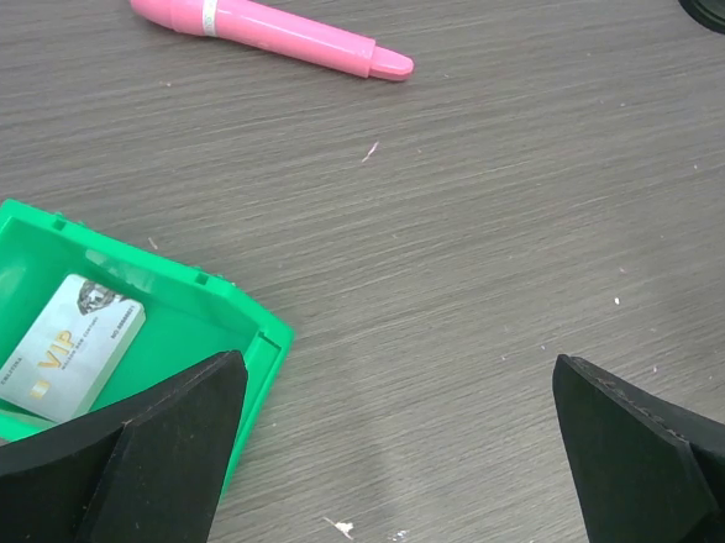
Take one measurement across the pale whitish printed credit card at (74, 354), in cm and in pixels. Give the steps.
Real size ≈ 5.8 cm
Opposite edges: (31, 327), (108, 375)
Apparent size = sqrt((108 - 31)^2 + (375 - 327)^2) = 91 px
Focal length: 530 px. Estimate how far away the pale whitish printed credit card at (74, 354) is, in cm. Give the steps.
Depth = focal length * real size / apparent size = 530 * 5.8 / 91 = 33.8 cm
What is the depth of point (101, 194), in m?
0.398
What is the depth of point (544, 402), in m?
0.402
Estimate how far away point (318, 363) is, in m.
0.384
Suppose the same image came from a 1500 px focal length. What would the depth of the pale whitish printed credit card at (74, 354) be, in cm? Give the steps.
Depth = focal length * real size / apparent size = 1500 * 5.8 / 91 = 95.6 cm
